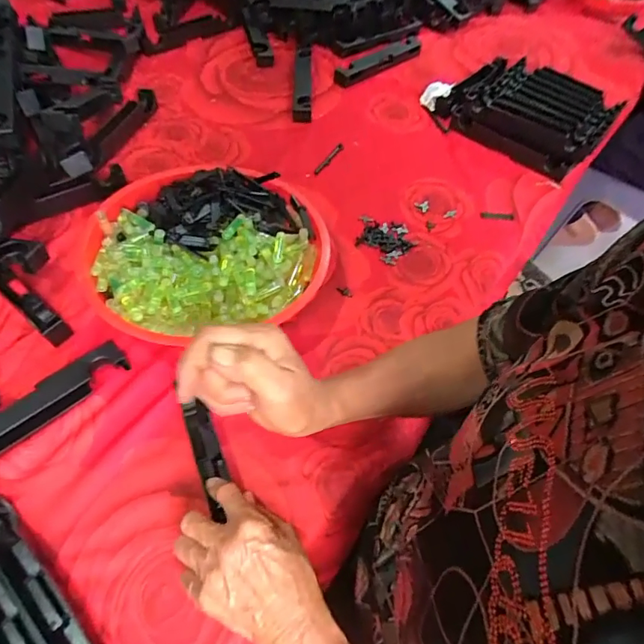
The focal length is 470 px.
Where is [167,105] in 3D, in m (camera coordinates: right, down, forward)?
(-0.256, -0.357, 0.773)

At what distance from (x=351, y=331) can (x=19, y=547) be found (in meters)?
0.36

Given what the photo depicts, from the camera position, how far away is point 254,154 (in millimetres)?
719

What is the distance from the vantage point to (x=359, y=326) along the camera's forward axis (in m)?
0.53

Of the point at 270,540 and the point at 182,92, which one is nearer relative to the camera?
the point at 270,540

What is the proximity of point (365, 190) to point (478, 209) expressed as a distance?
0.17m

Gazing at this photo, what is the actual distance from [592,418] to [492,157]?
0.60 meters

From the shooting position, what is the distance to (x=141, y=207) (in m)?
0.51

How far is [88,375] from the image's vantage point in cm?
45.5

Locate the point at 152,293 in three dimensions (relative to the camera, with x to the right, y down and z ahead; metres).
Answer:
(-0.166, -0.028, 0.458)

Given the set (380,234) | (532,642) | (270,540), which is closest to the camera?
(532,642)

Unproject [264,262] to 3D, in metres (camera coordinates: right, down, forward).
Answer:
(-0.059, -0.062, 0.486)

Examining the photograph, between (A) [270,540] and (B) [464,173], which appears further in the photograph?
(B) [464,173]

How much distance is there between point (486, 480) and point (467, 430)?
4.6cm

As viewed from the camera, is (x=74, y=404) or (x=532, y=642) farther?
(x=74, y=404)

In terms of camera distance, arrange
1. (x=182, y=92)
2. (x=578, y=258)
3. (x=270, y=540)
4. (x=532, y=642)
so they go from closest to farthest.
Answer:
(x=532, y=642) → (x=270, y=540) → (x=182, y=92) → (x=578, y=258)

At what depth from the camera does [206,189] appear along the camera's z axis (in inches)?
20.47

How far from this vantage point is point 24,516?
1.288ft

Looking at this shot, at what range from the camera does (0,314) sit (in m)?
0.51

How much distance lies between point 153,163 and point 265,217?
0.906 feet

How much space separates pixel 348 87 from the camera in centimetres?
80.9

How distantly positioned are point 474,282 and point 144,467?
432mm

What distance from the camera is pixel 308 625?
0.31m
